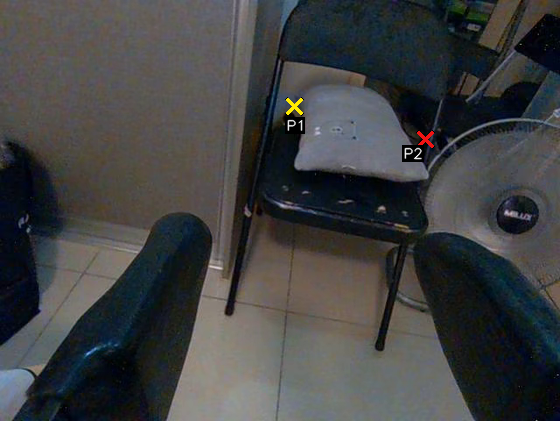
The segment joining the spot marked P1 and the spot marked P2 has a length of 0.42 meters.
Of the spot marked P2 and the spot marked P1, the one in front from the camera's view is the spot marked P2.
